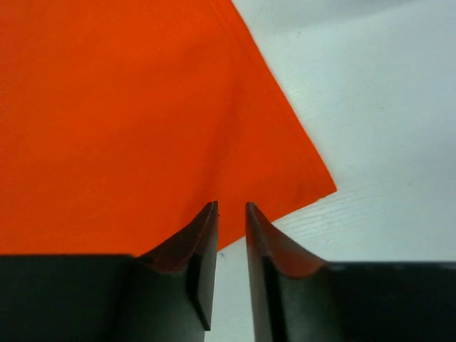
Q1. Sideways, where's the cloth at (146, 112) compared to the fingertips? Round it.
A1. I need to move sideways to line up with the cloth at (146, 112), and the move is 8 centimeters to the left.

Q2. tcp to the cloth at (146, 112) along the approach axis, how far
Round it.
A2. To be level with the cloth at (146, 112), the gripper must still advance 12 centimeters.

